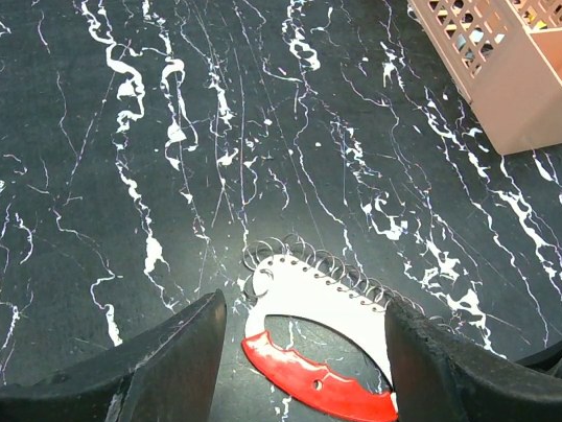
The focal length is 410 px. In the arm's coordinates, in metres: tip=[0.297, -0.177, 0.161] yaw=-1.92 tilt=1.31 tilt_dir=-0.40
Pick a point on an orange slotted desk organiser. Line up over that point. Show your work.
Orange slotted desk organiser: pixel (548, 72)
Going straight down, the gripper lands at: (263, 369)
Gap right in the picture: about 0.208 m
Gap up in the picture: about 0.226 m
Picture right, in the arm's axes = (cos(yaw), sin(yaw)) = (cos(-1.92), sin(-1.92)) = (-0.342, -0.940)
Picture up, in the arm's axes = (-sin(yaw), cos(yaw)) = (0.940, -0.342)
Move = gap right * picture right + gap up * picture up = 0.208 * (-0.342, -0.940) + 0.226 * (0.940, -0.342) = (0.141, -0.273) m
Goal = tip + move = (0.297, -0.177) + (0.141, -0.273) = (0.438, -0.450) m
Length of the move = sqrt(0.141^2 + (-0.273)^2) = 0.307 m
Lined up to begin with (within 0.02 m)? 0.307 >= 0.02, so no
